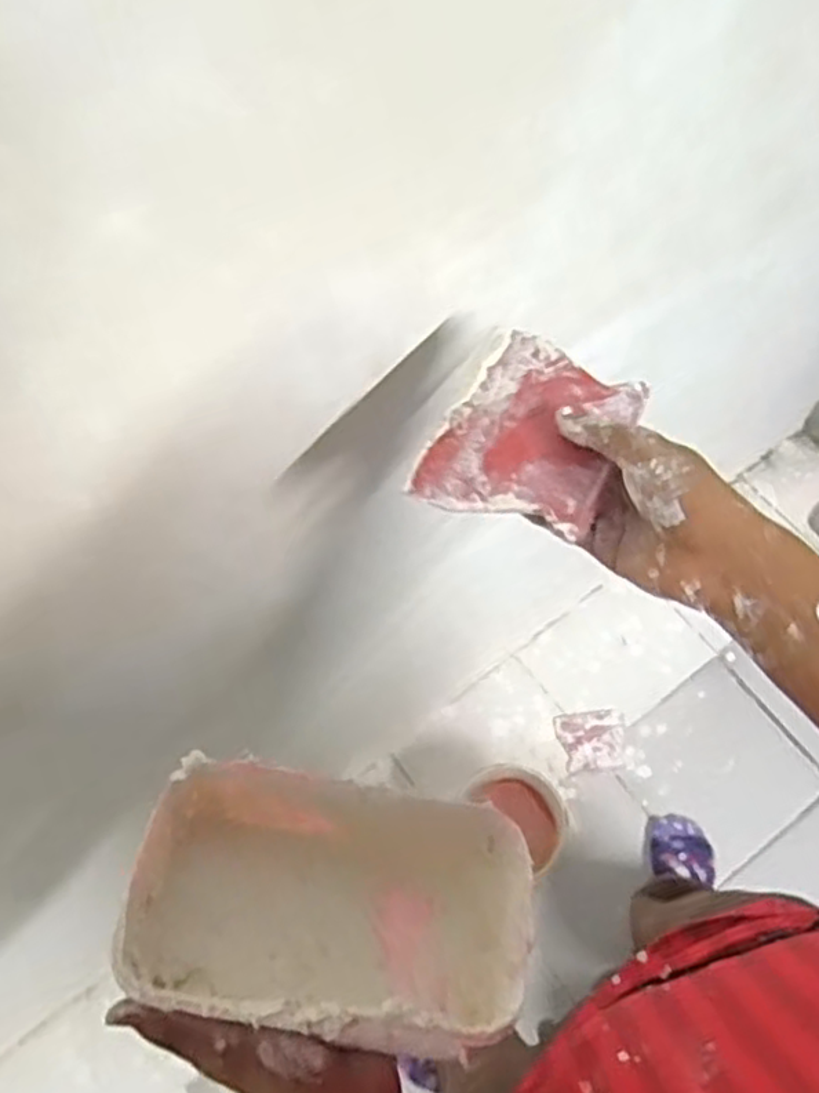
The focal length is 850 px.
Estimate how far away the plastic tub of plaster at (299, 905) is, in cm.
42.1
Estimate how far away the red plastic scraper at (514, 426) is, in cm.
48.4
